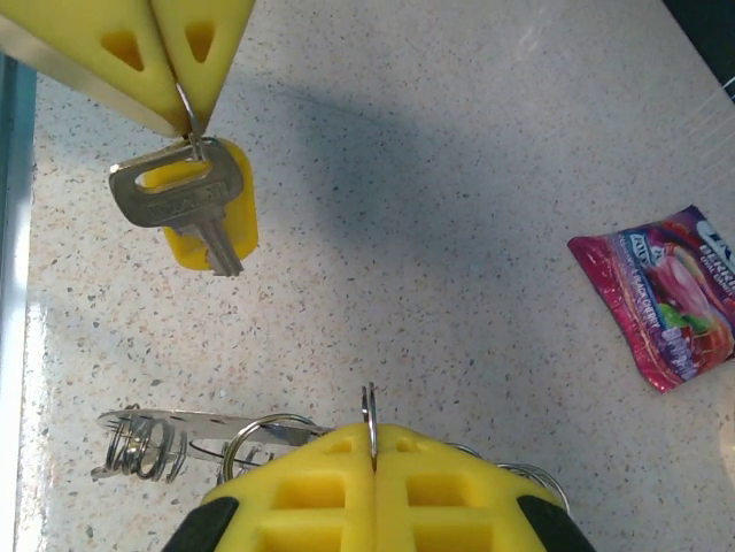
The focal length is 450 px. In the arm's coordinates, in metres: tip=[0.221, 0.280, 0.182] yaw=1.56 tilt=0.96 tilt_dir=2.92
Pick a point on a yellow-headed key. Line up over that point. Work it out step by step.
Yellow-headed key: at (194, 214)
Where the gripper would land: (287, 486)
Gap right in the image: about -0.041 m
Gap up in the image: about 0.044 m
Image right, in the arm's axes = (cos(yaw), sin(yaw)) = (cos(1.56), sin(1.56)) = (0.011, 1.000)
Image up, in the arm's axes = (-sin(yaw), cos(yaw)) = (-1.000, 0.011)
Move = gap right * image right + gap up * image up = -0.041 * (0.011, 1.000) + 0.044 * (-1.000, 0.011) = (-0.044, -0.041) m
Target = tip + move = (0.221, 0.280) + (-0.044, -0.041) = (0.177, 0.239) m
Length of the move = sqrt((-0.044)^2 + (-0.041)^2) = 0.060 m
Lined up before moving (within 0.02 m)? 0.060 >= 0.02, so no
